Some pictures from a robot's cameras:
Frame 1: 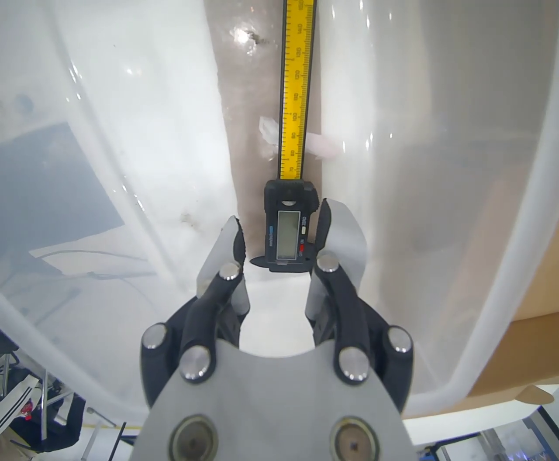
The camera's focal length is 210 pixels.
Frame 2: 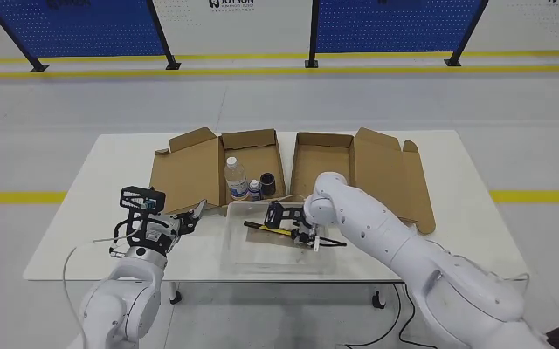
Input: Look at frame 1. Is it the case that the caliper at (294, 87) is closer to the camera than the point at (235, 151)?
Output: Yep
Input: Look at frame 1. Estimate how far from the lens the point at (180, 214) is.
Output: 15.7 cm
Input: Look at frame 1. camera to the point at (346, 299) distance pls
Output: 7.4 cm
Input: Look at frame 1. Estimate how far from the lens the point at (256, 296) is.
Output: 19.8 cm
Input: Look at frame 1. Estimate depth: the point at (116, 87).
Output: 11.6 cm
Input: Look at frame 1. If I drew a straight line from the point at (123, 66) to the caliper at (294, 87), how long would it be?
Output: 9.9 cm
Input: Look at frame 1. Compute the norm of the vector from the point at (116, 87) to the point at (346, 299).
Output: 16.8 cm
